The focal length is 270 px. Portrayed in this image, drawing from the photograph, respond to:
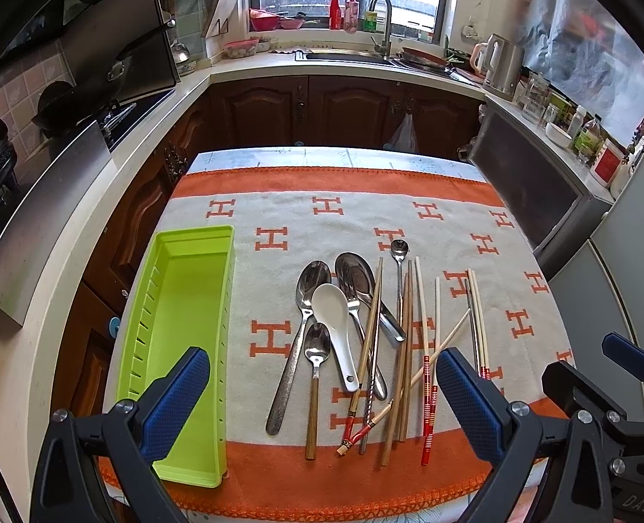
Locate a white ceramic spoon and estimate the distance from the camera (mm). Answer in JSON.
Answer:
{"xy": [331, 314], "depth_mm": 303}

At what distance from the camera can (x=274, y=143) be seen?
3.242 ft

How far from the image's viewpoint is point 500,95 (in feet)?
2.687

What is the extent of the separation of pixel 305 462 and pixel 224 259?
0.272m

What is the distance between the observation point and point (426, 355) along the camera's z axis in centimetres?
27.7

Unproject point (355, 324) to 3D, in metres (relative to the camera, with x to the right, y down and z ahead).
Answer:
(0.040, 0.074, 0.306)

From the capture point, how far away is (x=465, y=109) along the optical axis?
0.884 m

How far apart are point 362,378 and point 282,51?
4.297 ft

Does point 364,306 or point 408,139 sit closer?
point 364,306

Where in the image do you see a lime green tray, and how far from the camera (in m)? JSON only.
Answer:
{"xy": [192, 257], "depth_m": 0.351}

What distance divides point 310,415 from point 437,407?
139 millimetres

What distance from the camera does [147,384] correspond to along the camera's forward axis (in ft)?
0.782

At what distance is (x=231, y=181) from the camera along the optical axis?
462mm

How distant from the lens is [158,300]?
30.6cm

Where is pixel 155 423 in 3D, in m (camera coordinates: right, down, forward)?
(-0.053, 0.051, 0.062)

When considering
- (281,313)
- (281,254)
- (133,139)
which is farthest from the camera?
(133,139)

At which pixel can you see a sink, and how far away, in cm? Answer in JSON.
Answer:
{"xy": [348, 55], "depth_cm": 97.9}

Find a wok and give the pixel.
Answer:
(58, 104)

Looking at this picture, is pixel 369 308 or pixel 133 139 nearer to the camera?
pixel 369 308

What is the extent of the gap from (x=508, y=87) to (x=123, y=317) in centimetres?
146.8

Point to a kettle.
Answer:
(502, 65)

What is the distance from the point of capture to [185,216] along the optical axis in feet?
1.329
